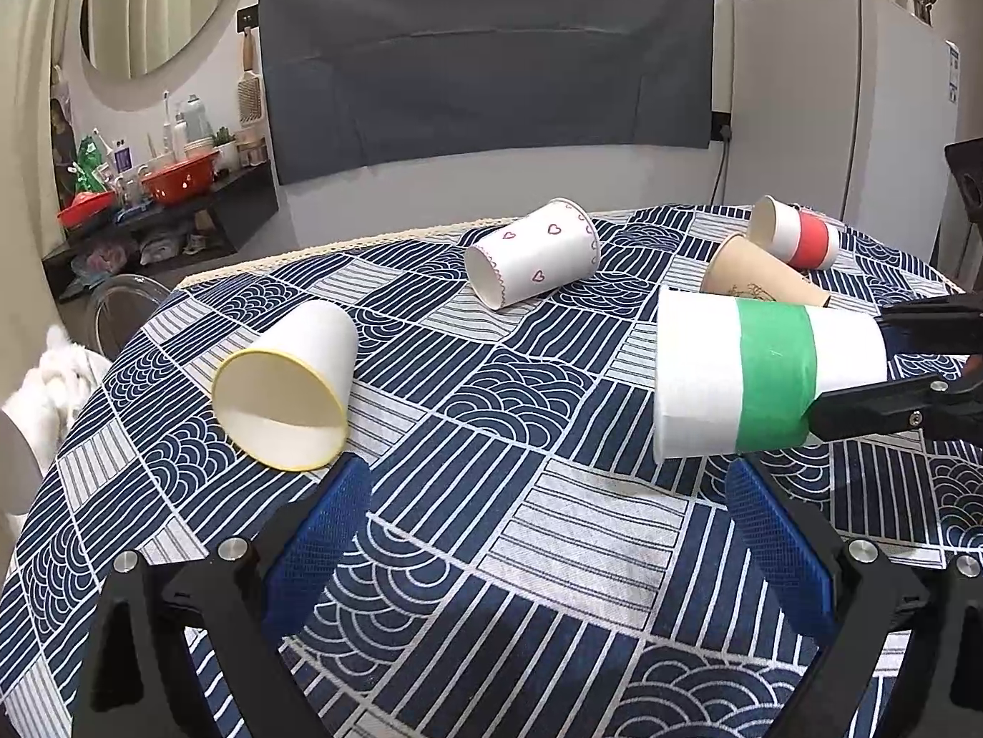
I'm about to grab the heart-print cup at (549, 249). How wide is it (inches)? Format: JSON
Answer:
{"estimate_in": 2.3}
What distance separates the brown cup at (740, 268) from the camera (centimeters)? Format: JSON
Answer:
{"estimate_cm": 28.5}
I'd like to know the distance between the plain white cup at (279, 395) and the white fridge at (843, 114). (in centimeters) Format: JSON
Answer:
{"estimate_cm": 105.3}
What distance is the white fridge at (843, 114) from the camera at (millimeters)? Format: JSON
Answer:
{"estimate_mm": 701}
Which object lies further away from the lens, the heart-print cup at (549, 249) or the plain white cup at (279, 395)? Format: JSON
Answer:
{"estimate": "heart-print cup"}
